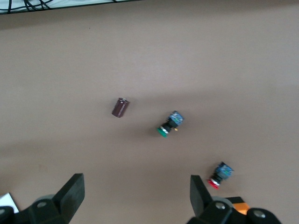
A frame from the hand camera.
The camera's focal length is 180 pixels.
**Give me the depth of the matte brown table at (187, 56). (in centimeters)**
approx. 50.5 centimeters

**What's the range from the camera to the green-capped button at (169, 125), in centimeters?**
approx. 51.8 centimeters

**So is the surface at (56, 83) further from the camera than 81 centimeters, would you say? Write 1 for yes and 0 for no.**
0

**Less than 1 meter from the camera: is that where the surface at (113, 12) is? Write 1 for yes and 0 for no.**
1

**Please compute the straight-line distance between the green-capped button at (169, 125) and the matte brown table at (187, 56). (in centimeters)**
approx. 19.9 centimeters

